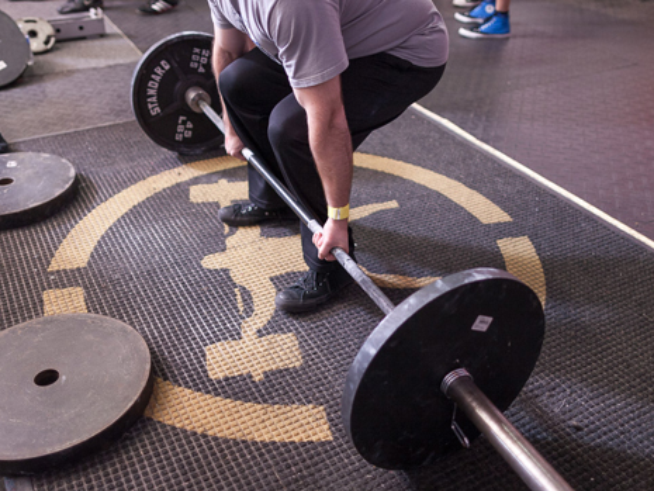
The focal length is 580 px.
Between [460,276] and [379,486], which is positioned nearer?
[460,276]

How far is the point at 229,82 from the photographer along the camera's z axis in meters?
2.03

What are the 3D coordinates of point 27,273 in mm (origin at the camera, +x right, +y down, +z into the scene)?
(-1083, 102, 2111)

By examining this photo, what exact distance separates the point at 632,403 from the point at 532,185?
1.28m

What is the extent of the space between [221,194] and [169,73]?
0.62 metres

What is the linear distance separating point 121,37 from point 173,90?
251cm

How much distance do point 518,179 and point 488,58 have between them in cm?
206

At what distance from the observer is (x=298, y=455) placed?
149 cm

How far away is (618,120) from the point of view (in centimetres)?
340

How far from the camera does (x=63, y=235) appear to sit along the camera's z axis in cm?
233

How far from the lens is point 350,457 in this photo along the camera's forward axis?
1.49m

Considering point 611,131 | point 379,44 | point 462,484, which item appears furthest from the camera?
point 611,131

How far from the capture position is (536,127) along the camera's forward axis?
10.9ft

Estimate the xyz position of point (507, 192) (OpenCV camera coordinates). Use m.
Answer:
(0.81, -0.24, 2.62)

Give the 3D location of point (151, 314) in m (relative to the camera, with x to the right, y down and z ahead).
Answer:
(-0.59, 0.23, 1.95)

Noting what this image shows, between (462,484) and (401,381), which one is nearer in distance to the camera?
(401,381)

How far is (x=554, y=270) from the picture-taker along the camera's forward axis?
84.2 inches

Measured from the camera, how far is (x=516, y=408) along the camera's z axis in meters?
1.61

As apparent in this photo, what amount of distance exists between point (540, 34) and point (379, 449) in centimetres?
470

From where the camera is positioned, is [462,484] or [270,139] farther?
[270,139]

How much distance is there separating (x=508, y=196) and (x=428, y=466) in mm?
1477

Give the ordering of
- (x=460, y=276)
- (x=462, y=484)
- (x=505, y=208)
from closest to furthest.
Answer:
(x=460, y=276), (x=462, y=484), (x=505, y=208)

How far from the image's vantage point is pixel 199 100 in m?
2.71
